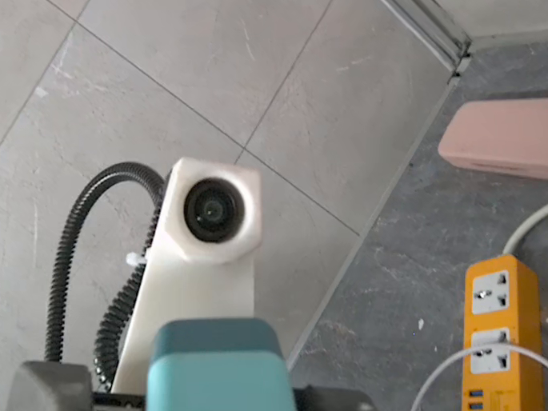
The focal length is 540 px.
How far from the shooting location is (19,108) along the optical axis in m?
0.583

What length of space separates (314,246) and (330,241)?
25 millimetres

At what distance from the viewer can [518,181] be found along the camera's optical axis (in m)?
0.555

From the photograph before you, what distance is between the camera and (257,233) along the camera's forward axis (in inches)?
7.26

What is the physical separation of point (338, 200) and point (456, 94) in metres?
0.201

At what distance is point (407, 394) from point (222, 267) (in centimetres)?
40.8

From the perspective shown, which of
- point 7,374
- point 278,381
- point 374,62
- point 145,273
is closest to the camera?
point 278,381

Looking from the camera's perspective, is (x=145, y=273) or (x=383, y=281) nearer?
(x=145, y=273)

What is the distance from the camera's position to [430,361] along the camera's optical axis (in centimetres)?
53.4

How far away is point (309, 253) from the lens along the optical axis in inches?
29.90

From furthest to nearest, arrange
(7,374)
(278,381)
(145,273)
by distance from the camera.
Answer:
(7,374), (145,273), (278,381)

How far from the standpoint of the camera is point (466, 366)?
1.528ft

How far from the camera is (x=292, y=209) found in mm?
738

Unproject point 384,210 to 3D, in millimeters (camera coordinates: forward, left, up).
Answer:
(702, -137, -5)

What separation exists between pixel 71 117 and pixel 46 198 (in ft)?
0.304

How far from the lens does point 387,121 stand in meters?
0.776

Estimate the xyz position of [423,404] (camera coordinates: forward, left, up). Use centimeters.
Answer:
(51.6, -13.5, -17.0)

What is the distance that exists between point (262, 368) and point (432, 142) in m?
0.638

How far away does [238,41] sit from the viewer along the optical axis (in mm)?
671

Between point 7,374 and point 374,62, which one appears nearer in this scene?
point 7,374

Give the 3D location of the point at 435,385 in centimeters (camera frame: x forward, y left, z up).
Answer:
(51.7, -14.7, -15.4)
